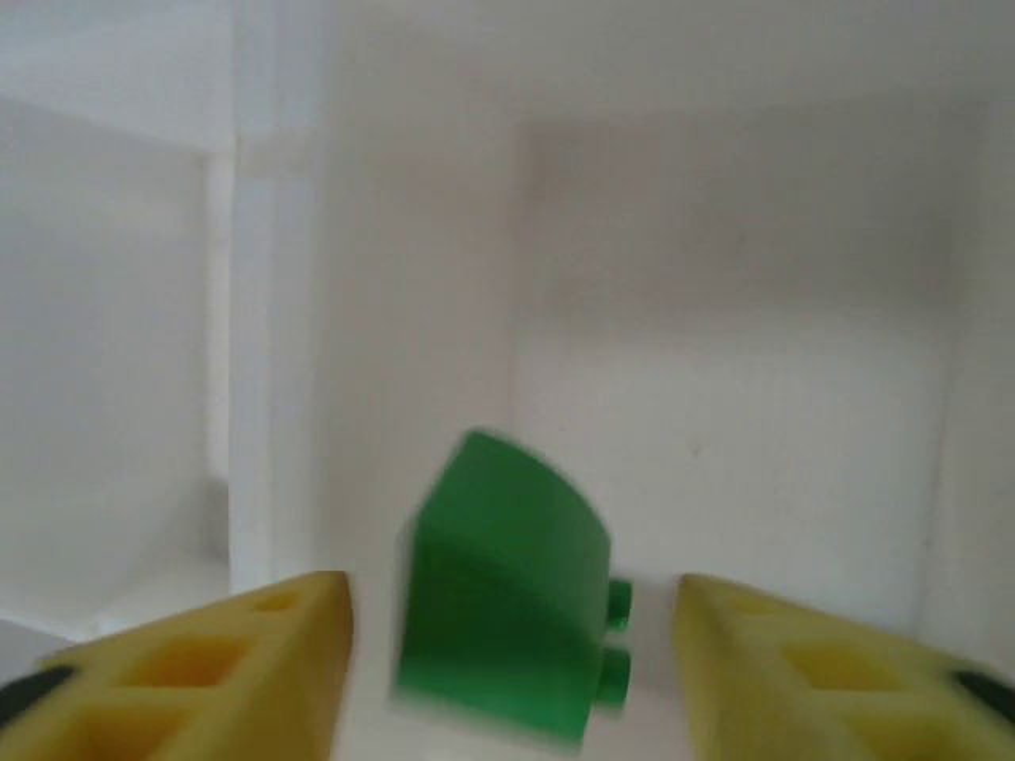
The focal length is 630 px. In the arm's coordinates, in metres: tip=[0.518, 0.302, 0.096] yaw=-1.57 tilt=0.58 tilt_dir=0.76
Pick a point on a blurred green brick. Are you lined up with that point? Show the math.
Blurred green brick: pixel (505, 588)
Going straight down, the gripper lands at: (513, 603)
Offset right in the picture ~ 0.004 m
Offset up in the picture ~ 0.008 m
Picture right, in the arm's axes = (cos(yaw), sin(yaw)) = (cos(-1.57), sin(-1.57)) = (0.001, -1.000)
Picture up, in the arm's axes = (-sin(yaw), cos(yaw)) = (1.000, 0.001)
Move = offset right * picture right + offset up * picture up = 0.004 * (0.001, -1.000) + 0.008 * (1.000, 0.001) = (0.008, -0.004) m
New position = tip + move = (0.518, 0.302) + (0.008, -0.004) = (0.526, 0.298) m
Length of the move = sqrt(0.008**2 + (-0.004)**2) = 0.009 m
Lined up (within 0.02 m)? 0.009 < 0.02, so yes
